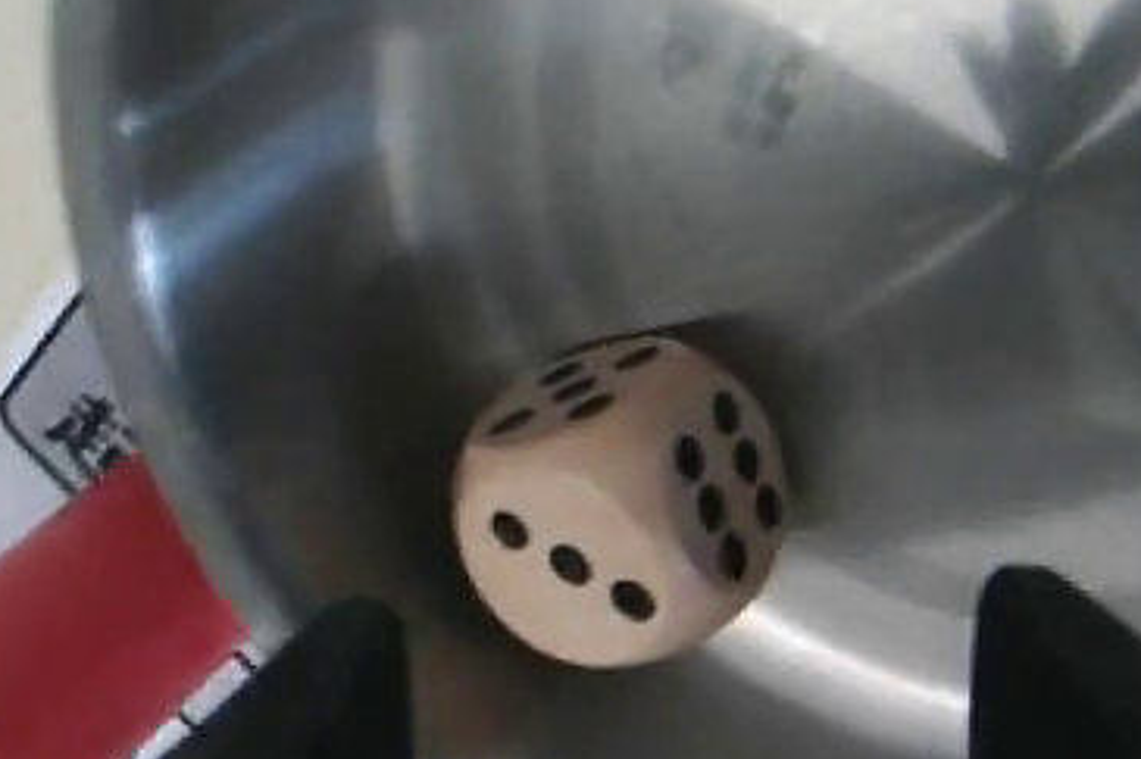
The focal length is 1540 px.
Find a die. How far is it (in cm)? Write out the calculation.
Position in the image: (620, 495)
Opposite edges: (466, 571), (776, 438)
Size in the image = sqrt((776 - 466)^2 + (571 - 438)^2) = 337 px
Actual size: about 3.9 cm
Depth = focal length * actual size / size in the image = 1540 * 3.9 / 337 = 17.8 cm
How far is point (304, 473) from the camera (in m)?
0.173
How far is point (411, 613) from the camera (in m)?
0.179
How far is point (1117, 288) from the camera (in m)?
0.163
